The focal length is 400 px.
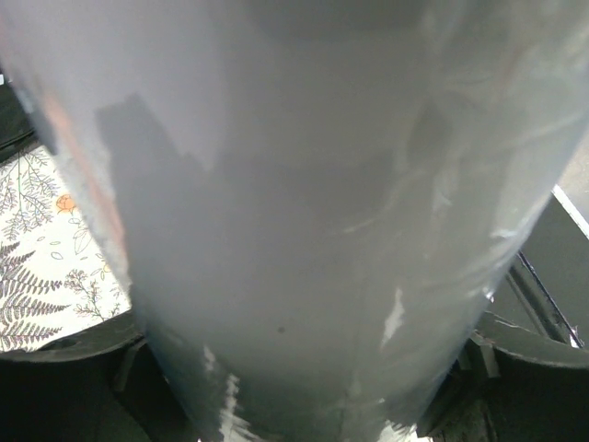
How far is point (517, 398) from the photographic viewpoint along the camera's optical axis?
0.061 metres

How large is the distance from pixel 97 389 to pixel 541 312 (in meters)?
0.302

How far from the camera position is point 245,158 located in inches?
1.72

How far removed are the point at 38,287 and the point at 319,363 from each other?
34.2cm

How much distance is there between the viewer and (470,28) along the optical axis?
39mm

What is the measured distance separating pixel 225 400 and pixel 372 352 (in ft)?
0.109

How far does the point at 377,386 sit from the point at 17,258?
1.226 ft

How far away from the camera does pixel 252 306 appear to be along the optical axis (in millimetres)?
57

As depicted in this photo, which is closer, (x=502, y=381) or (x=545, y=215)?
(x=502, y=381)

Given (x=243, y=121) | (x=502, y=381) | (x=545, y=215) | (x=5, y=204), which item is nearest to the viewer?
(x=243, y=121)

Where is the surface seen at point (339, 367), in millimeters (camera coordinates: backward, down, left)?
(-64, 24, -7)

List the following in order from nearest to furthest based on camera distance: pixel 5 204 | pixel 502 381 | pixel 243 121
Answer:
pixel 243 121 < pixel 502 381 < pixel 5 204

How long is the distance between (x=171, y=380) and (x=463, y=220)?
7.2 centimetres

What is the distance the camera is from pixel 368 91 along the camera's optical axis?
0.131 ft

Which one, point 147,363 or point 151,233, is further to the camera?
point 147,363

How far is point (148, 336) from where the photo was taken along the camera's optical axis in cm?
7.9

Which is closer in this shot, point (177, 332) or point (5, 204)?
point (177, 332)

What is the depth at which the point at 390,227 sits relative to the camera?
0.048 metres

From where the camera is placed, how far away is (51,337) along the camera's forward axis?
0.307 meters

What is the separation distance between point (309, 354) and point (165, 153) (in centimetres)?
3.7

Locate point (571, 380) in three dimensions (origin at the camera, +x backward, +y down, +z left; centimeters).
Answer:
(-4.9, 2.1, -3.6)

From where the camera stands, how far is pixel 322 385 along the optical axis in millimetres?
67

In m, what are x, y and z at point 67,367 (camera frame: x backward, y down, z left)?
(-0.062, 0.022, 0.034)
